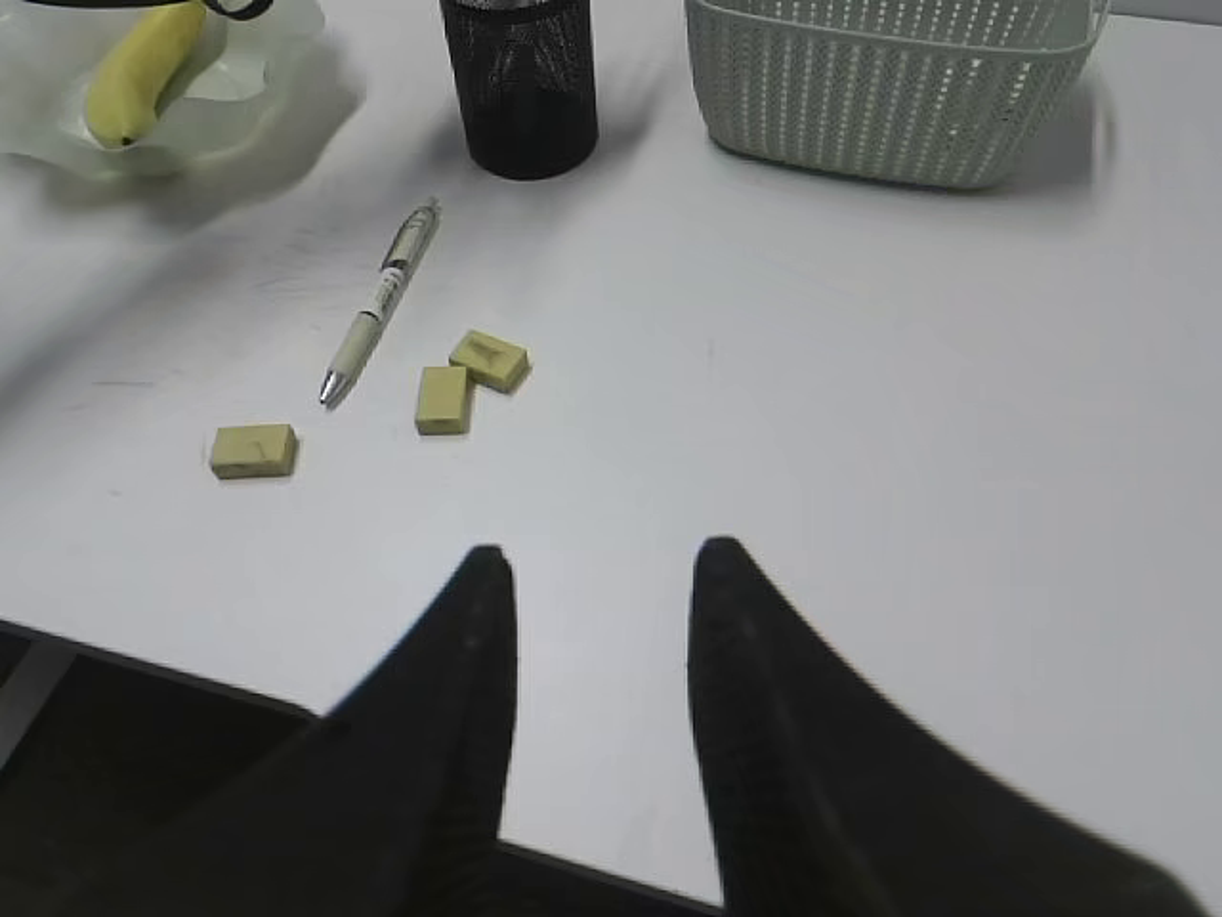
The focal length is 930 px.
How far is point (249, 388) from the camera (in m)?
0.42
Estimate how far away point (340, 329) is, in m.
0.44
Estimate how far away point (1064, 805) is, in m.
0.30
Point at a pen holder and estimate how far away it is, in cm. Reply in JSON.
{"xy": [520, 86], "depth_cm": 46.8}
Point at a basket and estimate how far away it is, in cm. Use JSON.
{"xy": [879, 86], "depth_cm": 43.6}
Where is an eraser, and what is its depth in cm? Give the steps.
Position in the image: (443, 400)
Edge pixels: (418, 398), (470, 403)
Size in pixels = sqrt((470 - 418)**2 + (403 - 398)**2) = 52 px
True size ~ 2.2 cm
Depth = focal length * true size / size in pixels = 930 * 2.2 / 52 = 39.3 cm
